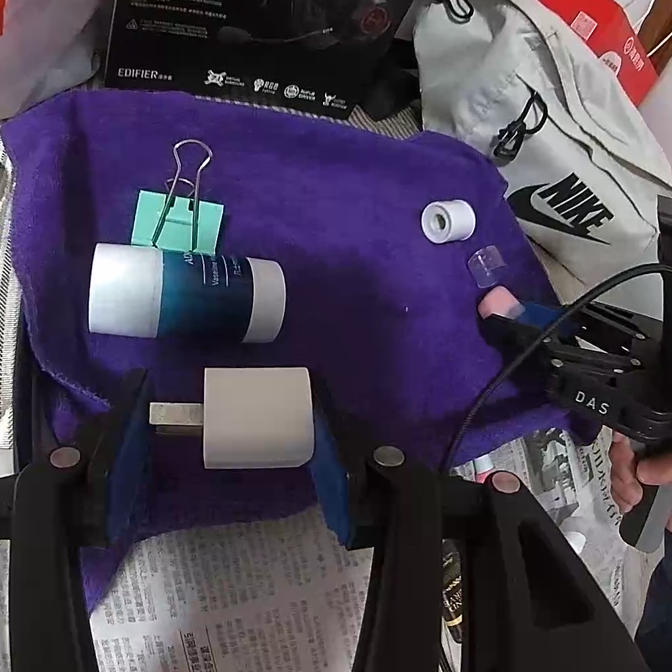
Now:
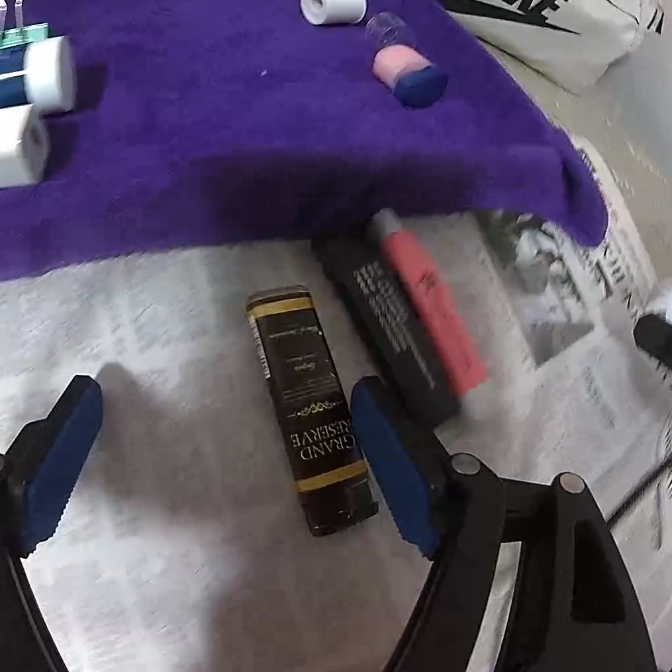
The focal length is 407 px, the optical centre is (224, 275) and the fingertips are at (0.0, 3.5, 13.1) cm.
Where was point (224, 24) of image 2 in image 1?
[366, 232]
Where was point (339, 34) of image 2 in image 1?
[448, 252]
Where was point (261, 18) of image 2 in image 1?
[391, 222]
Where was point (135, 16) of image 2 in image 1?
[283, 196]
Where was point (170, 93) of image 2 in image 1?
[328, 319]
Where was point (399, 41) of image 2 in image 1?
[501, 281]
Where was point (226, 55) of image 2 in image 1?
[370, 274]
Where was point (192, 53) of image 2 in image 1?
[344, 267]
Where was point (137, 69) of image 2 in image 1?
[298, 280]
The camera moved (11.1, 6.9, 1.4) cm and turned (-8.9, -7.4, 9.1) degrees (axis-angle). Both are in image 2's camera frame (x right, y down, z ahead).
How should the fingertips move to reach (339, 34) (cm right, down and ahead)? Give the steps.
In image 1: (448, 252)
Lens distortion: too large to triangulate
Estimated depth: about 21.2 cm
Right of the camera: about 7.1 cm
Down from the camera: about -14.9 cm
Offset = (right, down, depth) - fingertips = (7.1, -14.9, 21.2) - (0.0, 3.5, 13.1) = (7.1, -18.4, 8.1) cm
Between the fingers? no
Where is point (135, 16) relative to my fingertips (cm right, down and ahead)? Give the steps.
In image 1: (283, 196)
Lens distortion: too large to triangulate
Estimated depth: about 20.7 cm
Right of the camera: about -5.4 cm
Down from the camera: about -15.8 cm
Offset = (right, down, depth) - fingertips = (-5.4, -15.8, 20.7) - (0.0, 3.5, 13.1) = (-5.4, -19.3, 7.6) cm
Between the fingers? no
